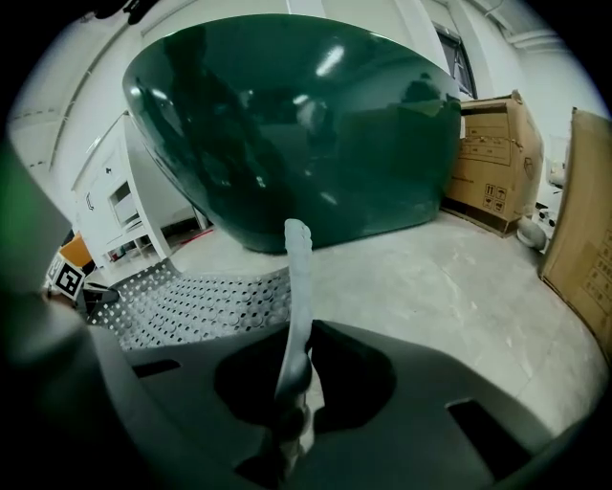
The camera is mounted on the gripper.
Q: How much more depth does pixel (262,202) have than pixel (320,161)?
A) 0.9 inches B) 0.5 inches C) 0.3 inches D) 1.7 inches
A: D
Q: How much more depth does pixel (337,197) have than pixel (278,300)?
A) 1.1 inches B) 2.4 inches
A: B
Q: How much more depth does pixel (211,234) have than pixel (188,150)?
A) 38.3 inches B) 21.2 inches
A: B
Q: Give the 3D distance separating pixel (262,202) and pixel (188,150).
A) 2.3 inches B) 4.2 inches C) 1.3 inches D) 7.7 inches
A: D
